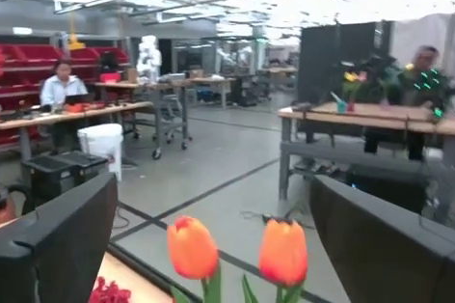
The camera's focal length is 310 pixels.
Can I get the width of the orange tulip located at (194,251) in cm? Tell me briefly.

My estimate is 3.5 cm.

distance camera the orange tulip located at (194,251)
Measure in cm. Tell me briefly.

Estimated at 22.1 cm.

